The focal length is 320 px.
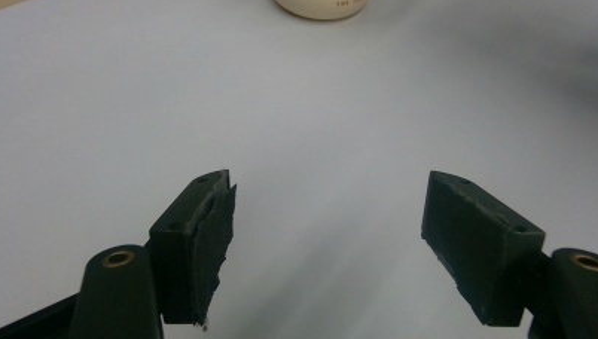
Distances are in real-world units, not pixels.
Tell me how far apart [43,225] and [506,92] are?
351 mm

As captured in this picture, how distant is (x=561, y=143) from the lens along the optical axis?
0.25m

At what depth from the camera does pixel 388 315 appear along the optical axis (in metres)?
0.17

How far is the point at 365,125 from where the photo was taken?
24.3 cm

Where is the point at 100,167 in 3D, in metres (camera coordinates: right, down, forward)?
(-0.128, -0.001, 0.208)

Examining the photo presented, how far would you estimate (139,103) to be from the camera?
0.24 m

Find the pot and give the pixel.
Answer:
(320, 2)

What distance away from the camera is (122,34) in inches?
11.03

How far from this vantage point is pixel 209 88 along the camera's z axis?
252mm

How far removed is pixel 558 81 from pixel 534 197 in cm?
14.0

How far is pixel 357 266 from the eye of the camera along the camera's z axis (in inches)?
7.24

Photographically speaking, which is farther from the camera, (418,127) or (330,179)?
(418,127)

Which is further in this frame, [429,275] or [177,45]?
[177,45]

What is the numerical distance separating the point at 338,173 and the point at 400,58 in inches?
5.54

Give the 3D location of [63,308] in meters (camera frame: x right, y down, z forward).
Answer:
(-0.045, 0.027, 0.061)

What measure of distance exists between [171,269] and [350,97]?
0.22 meters

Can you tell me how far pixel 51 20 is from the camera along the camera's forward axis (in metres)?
0.28

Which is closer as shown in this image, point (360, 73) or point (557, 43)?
point (360, 73)
